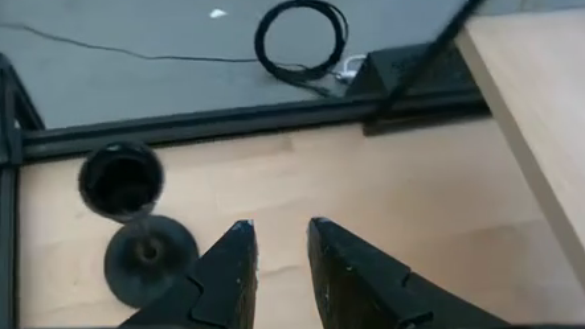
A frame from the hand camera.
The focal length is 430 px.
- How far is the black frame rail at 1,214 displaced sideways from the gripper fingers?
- left 17.8 centimetres
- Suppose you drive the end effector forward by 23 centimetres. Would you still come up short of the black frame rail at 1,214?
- no
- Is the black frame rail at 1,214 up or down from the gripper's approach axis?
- down
